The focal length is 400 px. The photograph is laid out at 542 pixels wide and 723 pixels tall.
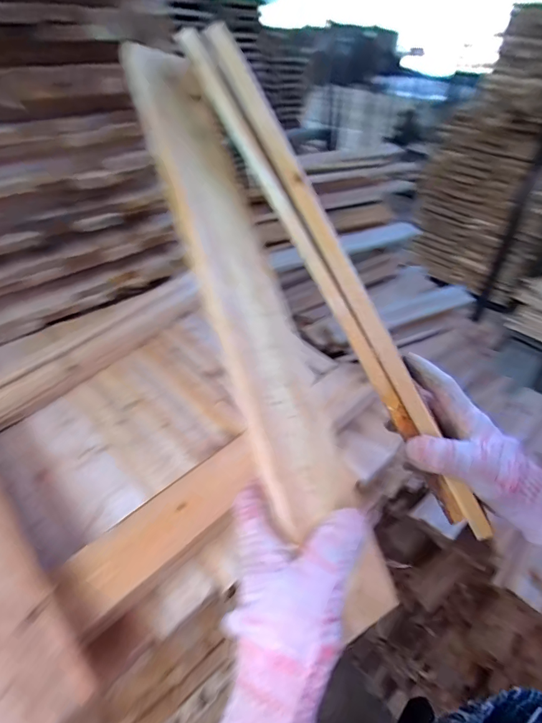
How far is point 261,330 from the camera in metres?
0.310

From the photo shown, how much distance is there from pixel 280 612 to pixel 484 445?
220mm

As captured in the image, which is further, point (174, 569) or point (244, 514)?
point (174, 569)

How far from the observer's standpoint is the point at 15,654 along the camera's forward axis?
0.939 ft

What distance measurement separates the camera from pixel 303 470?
28.4cm

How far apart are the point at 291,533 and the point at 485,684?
96.0 cm

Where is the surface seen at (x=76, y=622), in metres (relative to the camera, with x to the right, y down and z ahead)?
(-0.160, 0.215, 0.331)

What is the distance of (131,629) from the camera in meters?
0.340

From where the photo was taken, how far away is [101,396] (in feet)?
1.753

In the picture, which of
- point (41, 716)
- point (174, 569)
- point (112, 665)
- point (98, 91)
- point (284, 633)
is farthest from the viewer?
point (98, 91)

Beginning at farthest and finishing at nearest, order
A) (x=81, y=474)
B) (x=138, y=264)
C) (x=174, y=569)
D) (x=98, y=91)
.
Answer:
1. (x=138, y=264)
2. (x=98, y=91)
3. (x=81, y=474)
4. (x=174, y=569)

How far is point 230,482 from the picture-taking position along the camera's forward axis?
1.335ft

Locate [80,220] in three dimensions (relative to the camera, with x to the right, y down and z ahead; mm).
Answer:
(-286, -211, 601)

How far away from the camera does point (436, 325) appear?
106.0cm

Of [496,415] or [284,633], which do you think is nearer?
[284,633]

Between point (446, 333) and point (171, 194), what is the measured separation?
0.928 meters

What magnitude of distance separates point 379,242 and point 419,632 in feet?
3.424

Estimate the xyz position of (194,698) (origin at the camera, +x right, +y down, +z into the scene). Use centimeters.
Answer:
(-7.9, 34.9, 41.6)

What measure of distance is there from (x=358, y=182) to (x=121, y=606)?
123.7 centimetres

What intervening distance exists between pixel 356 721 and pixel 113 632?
4.565 feet

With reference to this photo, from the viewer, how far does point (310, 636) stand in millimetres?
220

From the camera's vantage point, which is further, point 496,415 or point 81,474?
point 496,415

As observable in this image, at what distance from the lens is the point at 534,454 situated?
0.875 meters
